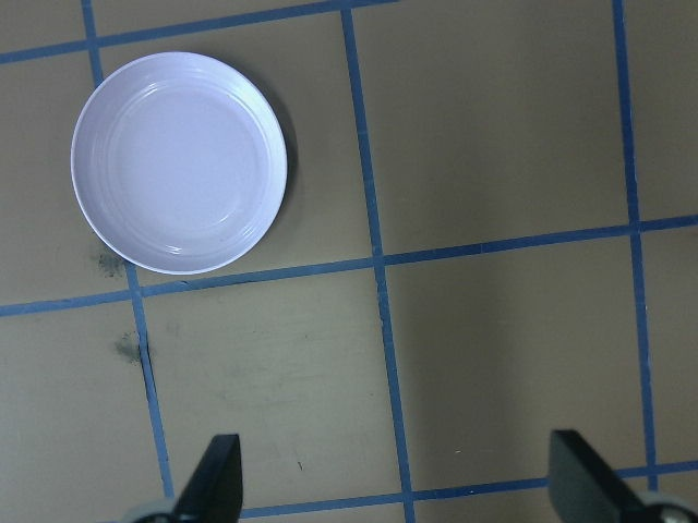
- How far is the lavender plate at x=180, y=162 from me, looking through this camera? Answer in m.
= 0.477
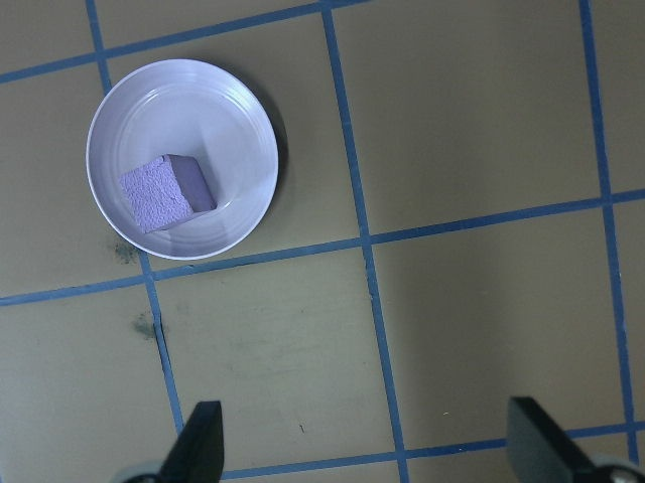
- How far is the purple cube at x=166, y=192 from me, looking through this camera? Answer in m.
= 0.424
